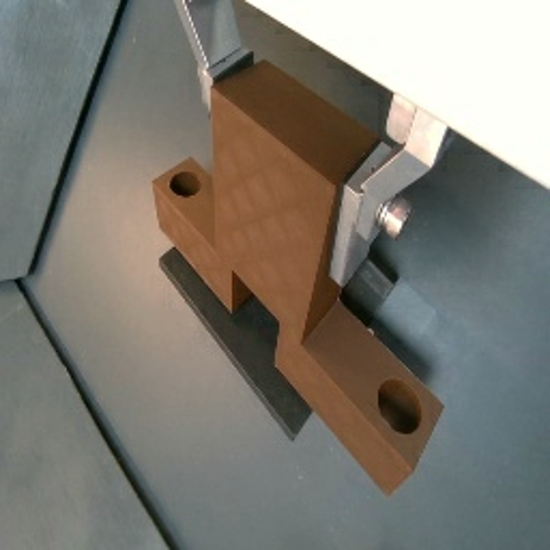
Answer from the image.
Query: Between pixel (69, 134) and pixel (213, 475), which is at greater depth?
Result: pixel (69, 134)
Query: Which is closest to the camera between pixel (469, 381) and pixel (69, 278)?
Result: pixel (469, 381)
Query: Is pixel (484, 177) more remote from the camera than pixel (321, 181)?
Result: yes
